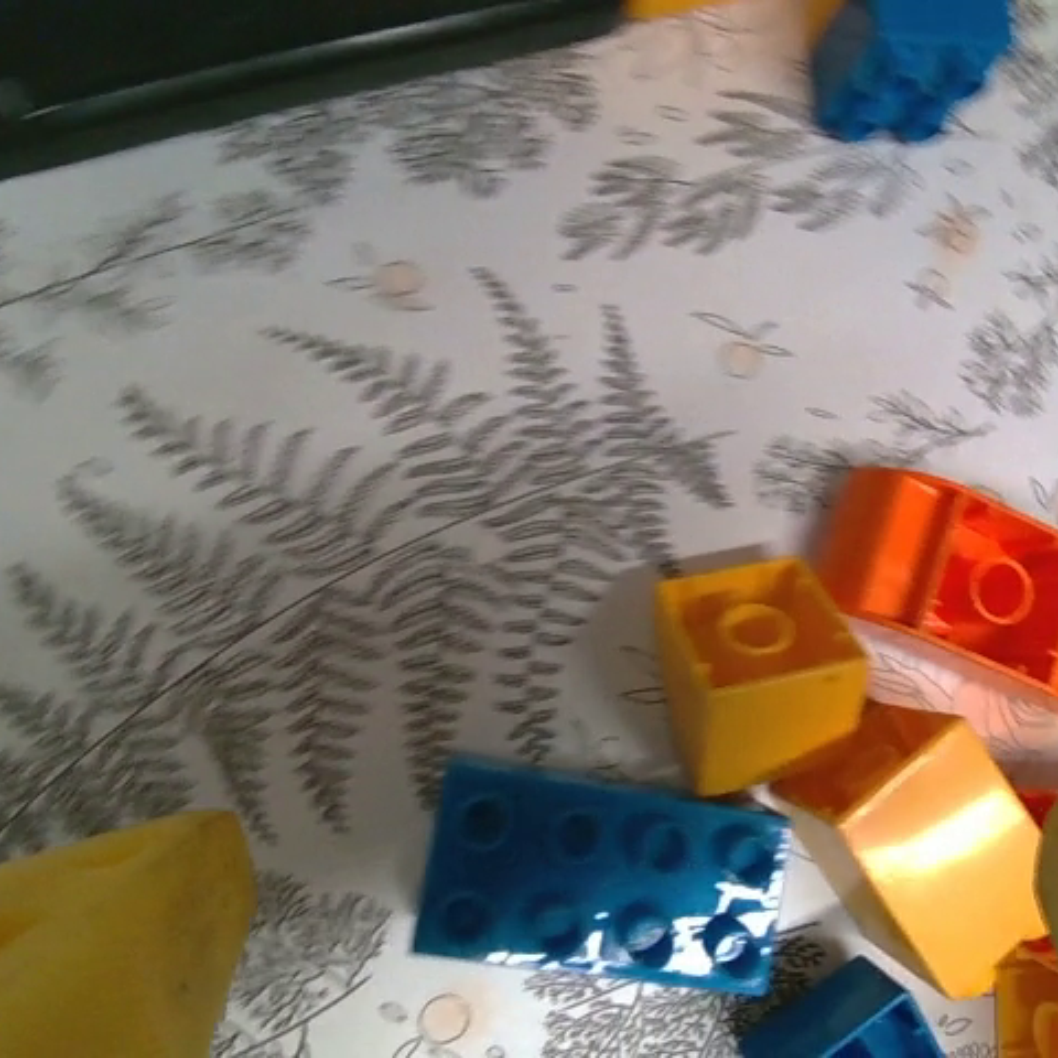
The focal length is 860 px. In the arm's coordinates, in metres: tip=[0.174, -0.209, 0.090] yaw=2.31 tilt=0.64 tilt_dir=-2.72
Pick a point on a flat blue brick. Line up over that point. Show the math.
Flat blue brick: at (598, 867)
Going straight down, the gripper lands at: (563, 775)
Error right in the picture ≈ 0.006 m
Error up in the picture ≈ -0.016 m
Picture right, in the arm's axes = (cos(yaw), sin(yaw)) = (cos(2.31), sin(2.31)) = (-0.674, 0.739)
Picture up, in the arm's axes = (-sin(yaw), cos(yaw)) = (-0.739, -0.674)
Move = error right × picture right + error up × picture up = 0.006 × (-0.674, 0.739) + (-0.016) × (-0.739, -0.674) = (0.008, 0.015) m
Goal = tip + move = (0.174, -0.209) + (0.008, 0.015) = (0.182, -0.194) m
Distance to move = √(0.008² + 0.015²) = 0.017 m
Already lined up (within 0.02 m)? 0.017 < 0.02, so yes
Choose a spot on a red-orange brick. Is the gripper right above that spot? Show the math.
Red-orange brick: at (968, 578)
Going straight down, the gripper lands at: (563, 775)
Error right in the picture ≈ 0.081 m
Error up in the picture ≈ 0.036 m
Picture right, in the arm's axes = (cos(yaw), sin(yaw)) = (cos(2.31), sin(2.31)) = (-0.674, 0.739)
Picture up, in the arm's axes = (-sin(yaw), cos(yaw)) = (-0.739, -0.674)
Move = error right × picture right + error up × picture up = 0.081 × (-0.674, 0.739) + 0.036 × (-0.739, -0.674) = (-0.081, 0.036) m
Goal = tip + move = (0.174, -0.209) + (-0.081, 0.036) = (0.093, -0.173) m
Distance to move = √((-0.081)² + 0.036²) = 0.089 m
Lined up (within 0.02 m)? 0.089 ≥ 0.02, so no
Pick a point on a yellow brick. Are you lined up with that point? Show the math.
Yellow brick: at (759, 668)
Going straight down, the gripper lands at: (563, 775)
Error right in the picture ≈ 0.034 m
Error up in the picture ≈ 0.018 m
Picture right, in the arm's axes = (cos(yaw), sin(yaw)) = (cos(2.31), sin(2.31)) = (-0.674, 0.739)
Picture up, in the arm's axes = (-sin(yaw), cos(yaw)) = (-0.739, -0.674)
Move = error right × picture right + error up × picture up = 0.034 × (-0.674, 0.739) + 0.018 × (-0.739, -0.674) = (-0.036, 0.013) m
Goal = tip + move = (0.174, -0.209) + (-0.036, 0.013) = (0.138, -0.196) m
Distance to move = √((-0.036)² + 0.013²) = 0.038 m
Lined up (within 0.02 m)? 0.038 ≥ 0.02, so no
